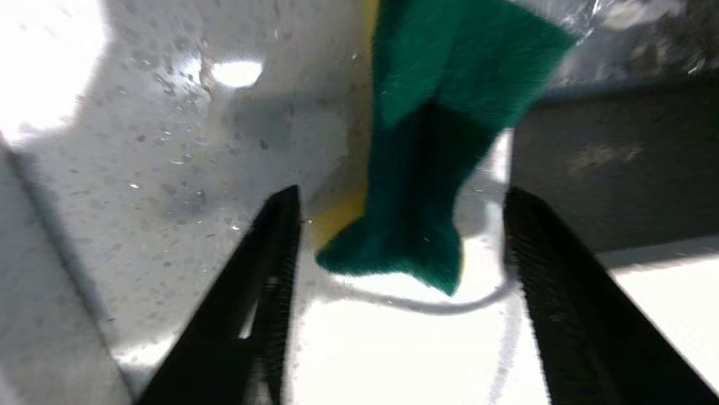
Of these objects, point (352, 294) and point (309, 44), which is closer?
point (309, 44)

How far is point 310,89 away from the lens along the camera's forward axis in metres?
0.13

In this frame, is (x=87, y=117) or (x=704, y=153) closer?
(x=87, y=117)

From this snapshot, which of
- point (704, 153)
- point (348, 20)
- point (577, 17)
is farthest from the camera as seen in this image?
point (577, 17)

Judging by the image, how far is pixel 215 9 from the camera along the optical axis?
12.1cm

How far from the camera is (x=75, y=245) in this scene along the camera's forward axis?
146 millimetres

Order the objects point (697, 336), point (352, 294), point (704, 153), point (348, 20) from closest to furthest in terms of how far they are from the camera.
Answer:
point (348, 20) → point (352, 294) → point (697, 336) → point (704, 153)

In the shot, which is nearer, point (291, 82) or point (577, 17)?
point (291, 82)

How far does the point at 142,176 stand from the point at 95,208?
2.0 centimetres

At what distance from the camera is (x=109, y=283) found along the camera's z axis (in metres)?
0.15

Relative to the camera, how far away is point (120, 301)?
15.7cm

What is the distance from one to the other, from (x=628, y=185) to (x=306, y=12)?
0.677 ft

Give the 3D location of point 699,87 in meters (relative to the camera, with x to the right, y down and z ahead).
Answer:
(0.285, -0.096, 0.366)

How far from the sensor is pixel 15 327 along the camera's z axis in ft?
0.40

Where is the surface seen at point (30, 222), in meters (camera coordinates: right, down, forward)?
(-0.101, 0.006, 0.135)

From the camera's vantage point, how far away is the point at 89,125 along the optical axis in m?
0.13

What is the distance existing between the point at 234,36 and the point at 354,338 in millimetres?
119

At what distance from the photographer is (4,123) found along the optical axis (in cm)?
12.7

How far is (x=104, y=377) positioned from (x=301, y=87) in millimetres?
128

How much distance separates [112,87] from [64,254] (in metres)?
0.06

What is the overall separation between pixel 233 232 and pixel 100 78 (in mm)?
60

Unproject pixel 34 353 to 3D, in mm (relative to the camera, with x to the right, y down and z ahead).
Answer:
(-96, 45, 128)

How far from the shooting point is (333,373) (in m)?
0.18
